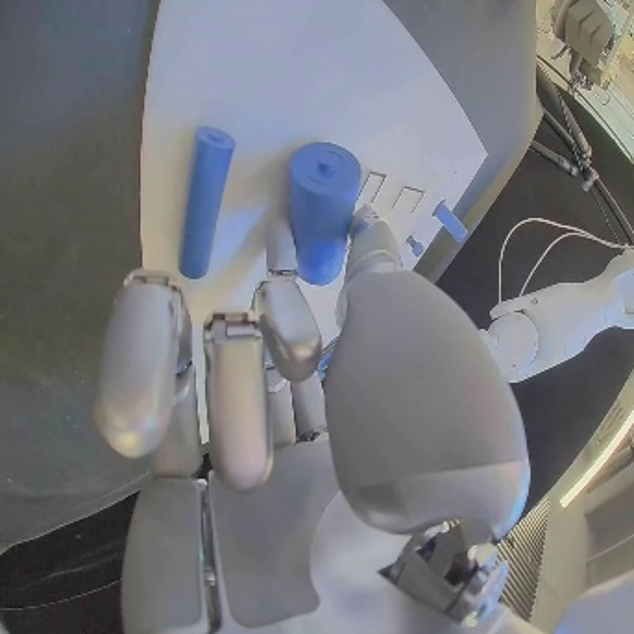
Camera-to-spot at pixel (339, 23) range in mm? Just the number.
72

How far into the scene is the spot at pixel (368, 87), counting from the camera in mm? Just the number.
103

How far back from the lens is the spot at pixel (220, 117) in mm? Just the number.
76

Camera-wise, the spot at pixel (424, 52) or the spot at pixel (254, 115), which is closer?
spot at pixel (254, 115)

Let me know the depth of the spot at pixel (278, 161). (Unit: mm) Just the number.
105

Estimate the true distance between the spot at pixel (424, 52) and the spot at pixel (278, 161). (Unit: mm) Just the number.
105

